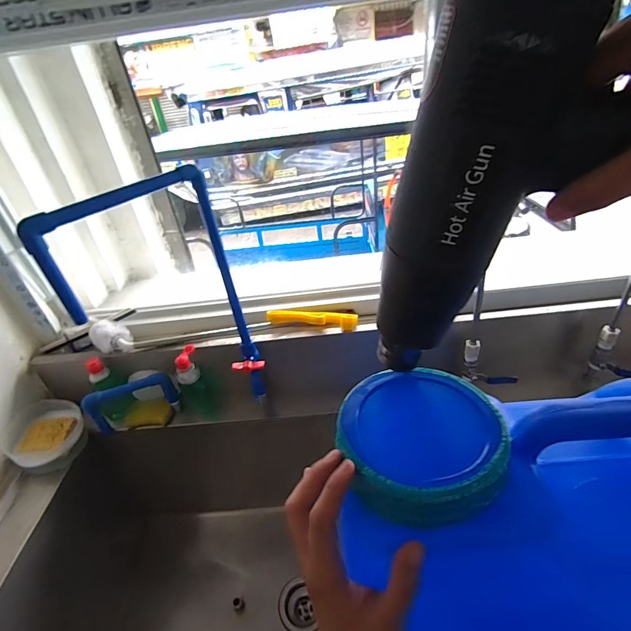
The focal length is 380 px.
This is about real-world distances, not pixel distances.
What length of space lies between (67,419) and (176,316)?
308 mm

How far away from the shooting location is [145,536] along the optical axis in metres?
1.001

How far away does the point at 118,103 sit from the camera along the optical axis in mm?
999

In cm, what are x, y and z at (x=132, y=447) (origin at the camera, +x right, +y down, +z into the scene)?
(-49.0, 35.2, 100.1)

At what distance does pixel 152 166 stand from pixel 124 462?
81.6 centimetres

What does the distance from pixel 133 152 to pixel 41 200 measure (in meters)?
0.290

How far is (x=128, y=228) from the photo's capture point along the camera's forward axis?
3.649ft

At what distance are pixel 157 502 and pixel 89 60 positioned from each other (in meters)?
1.154

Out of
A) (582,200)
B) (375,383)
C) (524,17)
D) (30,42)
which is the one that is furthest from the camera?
(30,42)

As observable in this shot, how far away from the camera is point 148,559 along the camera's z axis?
100.0cm

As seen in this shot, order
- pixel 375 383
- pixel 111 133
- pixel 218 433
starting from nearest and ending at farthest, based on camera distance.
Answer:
pixel 375 383
pixel 111 133
pixel 218 433

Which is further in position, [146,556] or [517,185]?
[146,556]

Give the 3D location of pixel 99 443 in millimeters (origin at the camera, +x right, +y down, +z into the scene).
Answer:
(-512, 305, 888)

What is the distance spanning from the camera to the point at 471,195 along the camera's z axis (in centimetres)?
20.0

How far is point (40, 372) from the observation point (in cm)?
84.5

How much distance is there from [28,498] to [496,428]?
85.9 centimetres

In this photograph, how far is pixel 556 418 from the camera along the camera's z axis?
0.281 meters

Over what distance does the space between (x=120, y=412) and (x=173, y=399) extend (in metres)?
0.130

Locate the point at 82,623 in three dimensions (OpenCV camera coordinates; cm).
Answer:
(-48.7, 64.4, 78.0)

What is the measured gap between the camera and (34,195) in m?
0.868

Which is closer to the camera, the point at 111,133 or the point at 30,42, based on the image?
the point at 30,42

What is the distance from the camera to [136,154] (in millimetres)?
1069

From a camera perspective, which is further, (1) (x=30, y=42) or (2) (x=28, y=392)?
(2) (x=28, y=392)
